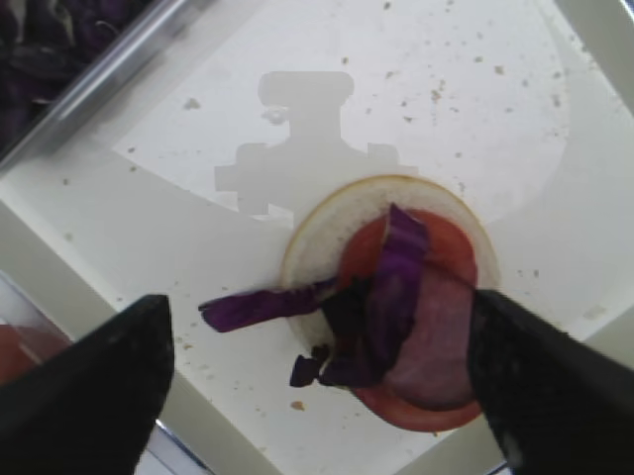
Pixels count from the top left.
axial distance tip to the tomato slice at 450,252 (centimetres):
7.5
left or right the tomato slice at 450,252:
right
